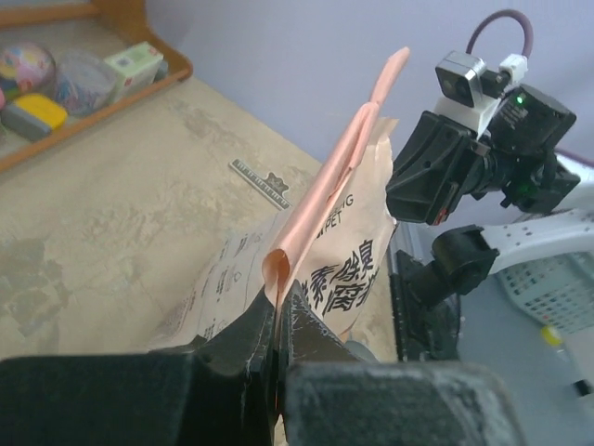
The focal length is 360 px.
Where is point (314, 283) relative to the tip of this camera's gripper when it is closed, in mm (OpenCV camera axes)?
(14, 0, 7)

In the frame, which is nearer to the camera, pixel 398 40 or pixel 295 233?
pixel 295 233

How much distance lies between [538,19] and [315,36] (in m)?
0.376

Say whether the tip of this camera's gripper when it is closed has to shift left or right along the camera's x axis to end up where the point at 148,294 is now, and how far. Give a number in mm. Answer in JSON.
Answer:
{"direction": "left", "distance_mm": 140}

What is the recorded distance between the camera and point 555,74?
0.633m

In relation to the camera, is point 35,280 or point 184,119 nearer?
point 35,280

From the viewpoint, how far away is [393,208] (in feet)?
1.218

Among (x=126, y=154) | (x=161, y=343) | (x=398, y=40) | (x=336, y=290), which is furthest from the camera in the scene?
(x=398, y=40)

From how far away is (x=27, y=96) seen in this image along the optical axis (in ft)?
1.251

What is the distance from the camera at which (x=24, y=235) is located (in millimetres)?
312

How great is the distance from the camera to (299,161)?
72.5cm

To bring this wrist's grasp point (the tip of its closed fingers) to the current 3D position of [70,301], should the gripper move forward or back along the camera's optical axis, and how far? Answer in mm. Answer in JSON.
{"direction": "forward", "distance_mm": 150}

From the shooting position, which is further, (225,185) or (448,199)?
(225,185)

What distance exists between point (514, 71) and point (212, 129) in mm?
449

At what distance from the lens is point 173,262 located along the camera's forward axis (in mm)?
386

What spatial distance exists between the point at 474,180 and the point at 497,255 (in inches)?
8.38

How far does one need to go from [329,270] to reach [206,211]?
34.0 cm

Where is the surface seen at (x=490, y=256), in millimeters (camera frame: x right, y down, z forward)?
(276, 45, 524)

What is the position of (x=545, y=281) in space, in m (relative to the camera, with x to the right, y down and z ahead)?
(0.568, 0.128, 0.833)

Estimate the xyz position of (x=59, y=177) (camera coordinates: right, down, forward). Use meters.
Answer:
(-0.251, -0.051, 0.371)

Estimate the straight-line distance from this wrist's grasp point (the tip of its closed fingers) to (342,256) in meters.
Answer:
0.032

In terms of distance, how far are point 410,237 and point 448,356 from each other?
0.289 meters

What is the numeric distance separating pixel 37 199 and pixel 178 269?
0.147 meters

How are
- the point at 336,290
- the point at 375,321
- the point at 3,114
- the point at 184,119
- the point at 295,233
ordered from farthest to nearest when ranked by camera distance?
the point at 184,119 > the point at 375,321 > the point at 3,114 > the point at 336,290 > the point at 295,233

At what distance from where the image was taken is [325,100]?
73.4cm

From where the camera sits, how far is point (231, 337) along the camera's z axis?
8.7cm

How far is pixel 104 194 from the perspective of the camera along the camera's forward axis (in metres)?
0.391
